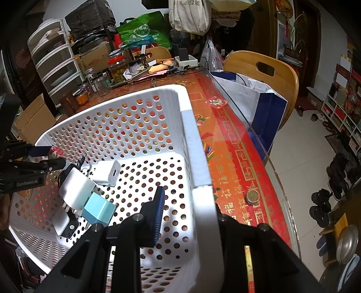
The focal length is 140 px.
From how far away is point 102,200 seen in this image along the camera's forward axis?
0.171 meters

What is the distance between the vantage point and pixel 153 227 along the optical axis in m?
0.075

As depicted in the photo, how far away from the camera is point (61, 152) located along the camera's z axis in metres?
0.220

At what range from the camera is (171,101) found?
0.550ft

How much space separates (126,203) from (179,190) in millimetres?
85

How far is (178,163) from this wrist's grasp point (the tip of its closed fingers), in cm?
10.0

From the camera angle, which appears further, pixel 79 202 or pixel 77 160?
pixel 77 160

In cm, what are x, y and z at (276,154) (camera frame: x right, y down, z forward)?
(92.0, -0.4, 107.6)

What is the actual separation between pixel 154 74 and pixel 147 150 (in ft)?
1.465

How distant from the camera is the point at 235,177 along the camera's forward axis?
0.207 metres

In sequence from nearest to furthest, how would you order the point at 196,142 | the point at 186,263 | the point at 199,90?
the point at 196,142 → the point at 186,263 → the point at 199,90

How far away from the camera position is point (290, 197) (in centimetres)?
81.6

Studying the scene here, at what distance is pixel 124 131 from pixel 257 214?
0.777 feet

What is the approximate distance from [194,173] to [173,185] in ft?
0.434

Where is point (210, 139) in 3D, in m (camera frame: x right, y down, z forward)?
(0.060, -0.030, 0.265)

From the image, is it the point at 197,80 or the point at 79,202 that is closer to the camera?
the point at 79,202

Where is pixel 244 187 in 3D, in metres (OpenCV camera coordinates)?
(0.101, 0.049, 0.193)

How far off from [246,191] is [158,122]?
0.547ft

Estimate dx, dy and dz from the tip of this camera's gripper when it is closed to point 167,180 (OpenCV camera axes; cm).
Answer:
(-1.9, 0.2, 8.1)

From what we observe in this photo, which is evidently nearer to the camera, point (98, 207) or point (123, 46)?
point (98, 207)

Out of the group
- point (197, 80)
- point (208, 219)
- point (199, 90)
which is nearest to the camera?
point (208, 219)

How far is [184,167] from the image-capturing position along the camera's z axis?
0.220 meters

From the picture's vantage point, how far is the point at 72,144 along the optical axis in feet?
0.706

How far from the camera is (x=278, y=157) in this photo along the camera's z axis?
105.3 cm

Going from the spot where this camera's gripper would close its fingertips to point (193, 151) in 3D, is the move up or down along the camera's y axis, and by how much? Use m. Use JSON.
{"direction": "up", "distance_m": 0.038}

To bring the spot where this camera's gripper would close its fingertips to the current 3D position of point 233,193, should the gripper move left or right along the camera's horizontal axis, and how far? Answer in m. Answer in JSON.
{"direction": "right", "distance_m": 0.079}

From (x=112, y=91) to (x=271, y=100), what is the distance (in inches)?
26.56
